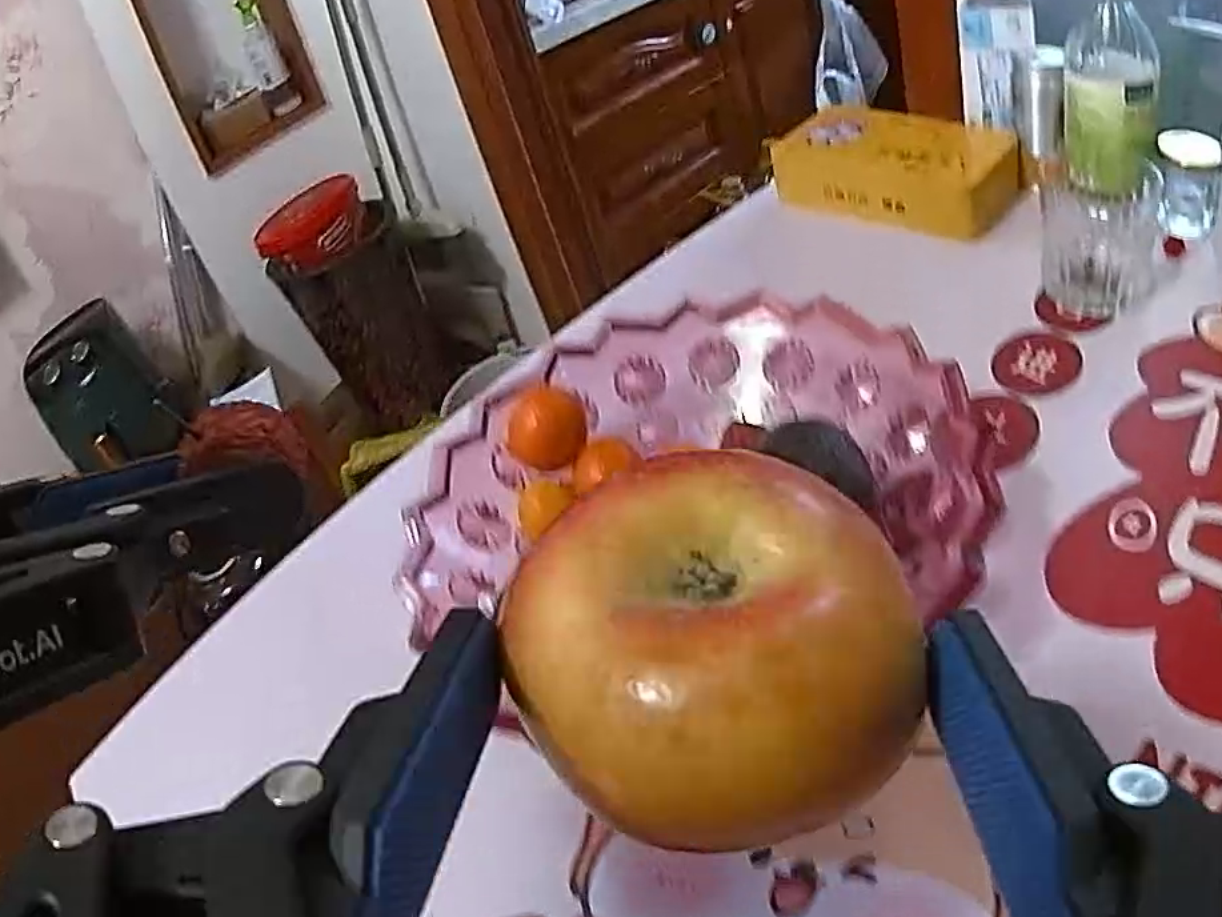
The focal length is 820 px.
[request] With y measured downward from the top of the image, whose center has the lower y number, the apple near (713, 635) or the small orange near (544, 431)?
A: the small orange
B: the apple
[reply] A: the small orange
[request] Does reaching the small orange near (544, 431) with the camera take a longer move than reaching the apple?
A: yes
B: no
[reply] A: yes
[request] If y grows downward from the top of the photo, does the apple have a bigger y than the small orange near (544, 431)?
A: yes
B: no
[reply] A: yes
